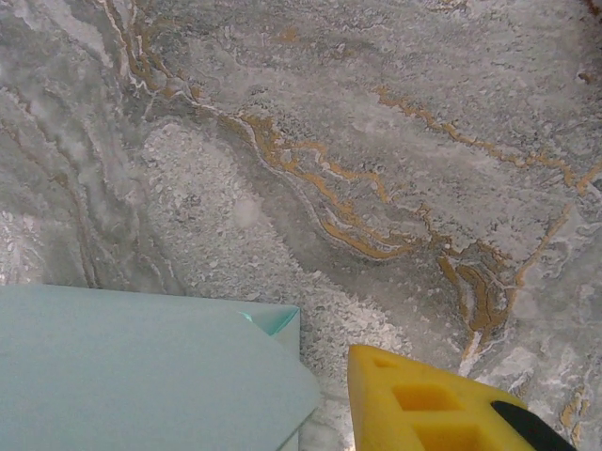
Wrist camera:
Q: Depth of the point at (481, 265) from the viewer?
A: 122mm
Q: Distance of the point at (504, 241) from the lens?
A: 119mm
Q: Give the depth of the point at (552, 369) relative to the camera.
A: 114mm
